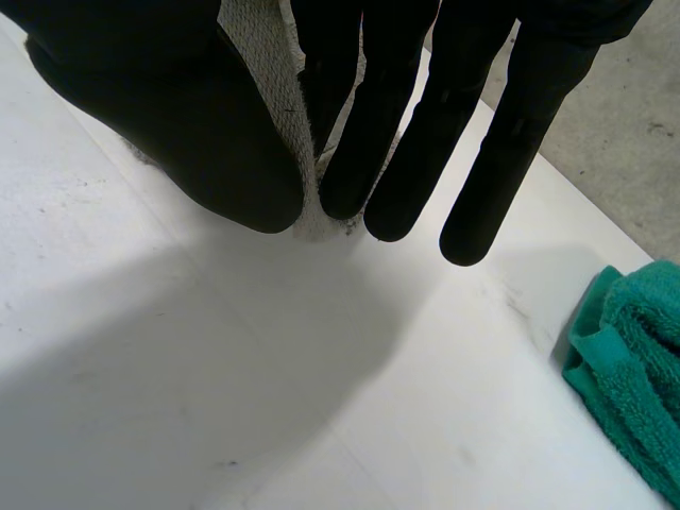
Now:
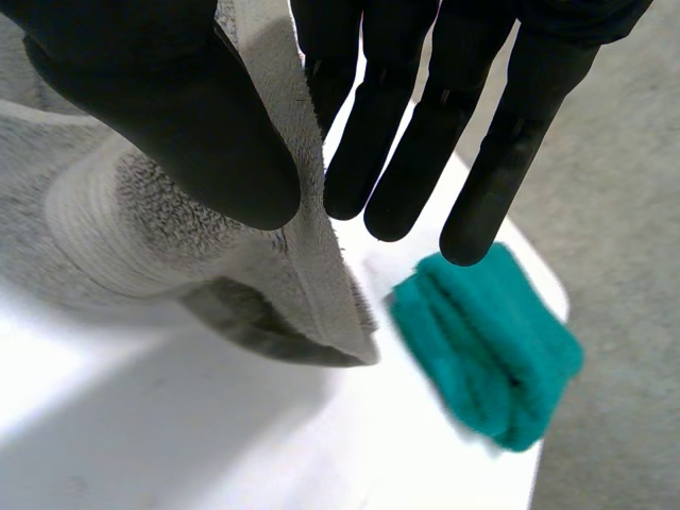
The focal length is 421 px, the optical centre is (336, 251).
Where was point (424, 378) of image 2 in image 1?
[650, 493]
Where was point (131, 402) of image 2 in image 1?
out of view
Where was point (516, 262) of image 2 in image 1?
out of view
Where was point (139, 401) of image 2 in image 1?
out of view
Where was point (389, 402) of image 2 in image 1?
out of view
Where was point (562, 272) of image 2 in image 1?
out of view
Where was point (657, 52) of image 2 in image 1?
out of view
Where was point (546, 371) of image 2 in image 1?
out of view
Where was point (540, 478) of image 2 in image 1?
out of view
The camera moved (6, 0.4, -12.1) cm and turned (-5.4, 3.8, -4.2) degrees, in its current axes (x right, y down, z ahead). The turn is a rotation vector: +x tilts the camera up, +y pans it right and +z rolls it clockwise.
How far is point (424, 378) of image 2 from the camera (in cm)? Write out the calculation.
Match in image 1: (650, 493)
Lens distortion: small
Corrected for the turn = (650, 493) rotated by (5.4, -3.8, 4.2) degrees = (580, 453)
Parallax in x = 580 - 424 = 156 px
Pixels from centre = 580 - 336 = 244 px
Depth = (focal length × move right - pixels from centre × move ahead) / parallax = (421 × 6 - 244 × (-12.1)) / 156 = (2526 - (-2952.4)) / 156 = 5478.4 / 156 = 35.1 cm
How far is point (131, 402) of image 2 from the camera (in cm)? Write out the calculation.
Match in image 1: out of view, so can't triangulate
Estimated depth ≈ 21.0 cm
